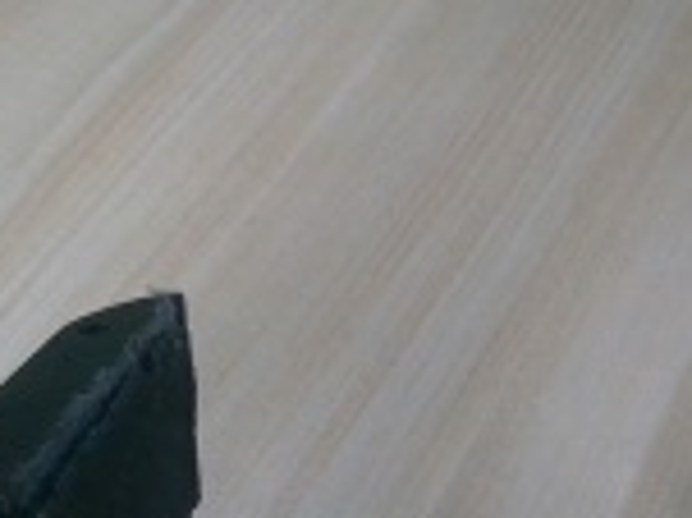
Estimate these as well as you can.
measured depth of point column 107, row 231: 179 millimetres
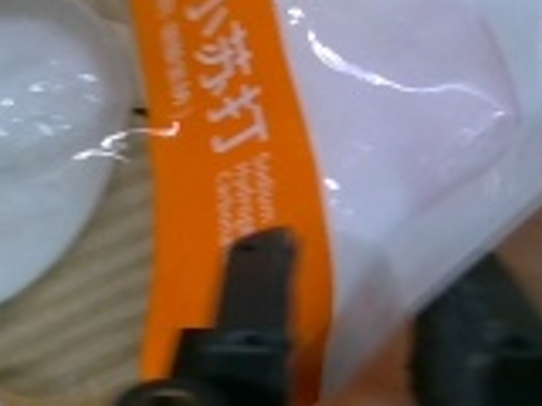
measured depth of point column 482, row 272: 87 millimetres
